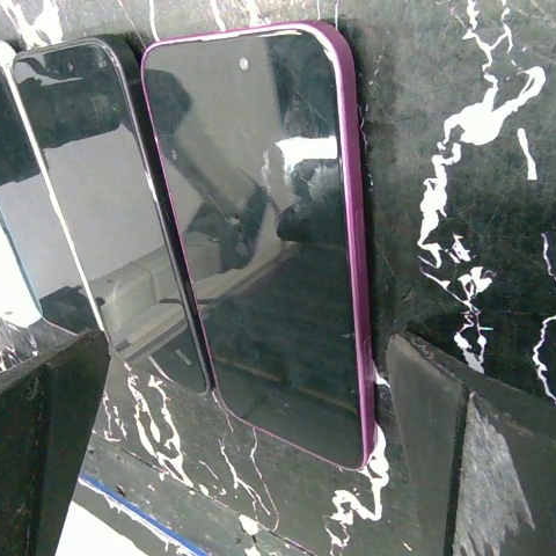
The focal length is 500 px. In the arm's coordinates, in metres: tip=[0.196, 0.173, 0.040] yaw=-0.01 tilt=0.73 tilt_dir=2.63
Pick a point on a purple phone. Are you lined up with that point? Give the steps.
Purple phone: at (248, 89)
Where the gripper would land if lowered straight down: (284, 312)
Offset right in the picture ≈ -0.012 m
Offset up in the picture ≈ 0.068 m
Picture right, in the arm's axes = (cos(yaw), sin(yaw)) = (cos(-0.01), sin(-0.01)) = (1.000, -0.010)
Picture up, in the arm's axes = (-sin(yaw), cos(yaw)) = (0.010, 1.000)
Move = offset right × picture right + offset up × picture up = -0.012 × (1.000, -0.010) + 0.068 × (0.010, 1.000) = (-0.011, 0.068) m
New position = tip + move = (0.196, 0.173) + (-0.011, 0.068) = (0.185, 0.241) m
Length of the move = √((-0.011)² + 0.068²) = 0.069 m
Lined up (within 0.02 m)? 0.069 ≥ 0.02, so no
